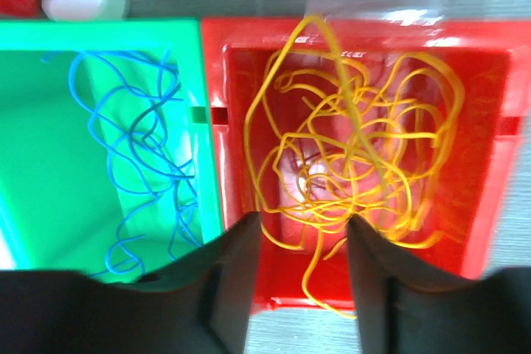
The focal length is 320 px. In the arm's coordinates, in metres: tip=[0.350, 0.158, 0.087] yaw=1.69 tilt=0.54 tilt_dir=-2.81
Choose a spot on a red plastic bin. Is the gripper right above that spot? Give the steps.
Red plastic bin: pixel (488, 49)
Where the gripper would land: (315, 176)
Offset right in the image ≈ 0.064 m
Offset up in the image ≈ 0.073 m
Image right, in the arm's axes = (cos(yaw), sin(yaw)) = (cos(1.69), sin(1.69)) = (-0.119, 0.993)
Image up, in the arm's axes = (-sin(yaw), cos(yaw)) = (-0.993, -0.119)
Move = offset right · image right + offset up · image up = 0.064 · (-0.119, 0.993) + 0.073 · (-0.993, -0.119) = (-0.080, 0.055) m
New position = tip + move = (0.350, 0.158) + (-0.080, 0.055) = (0.270, 0.213) m
Distance to move = √((-0.080)² + 0.055²) = 0.097 m
Lined up (within 0.02 m)? 0.097 ≥ 0.02, so no
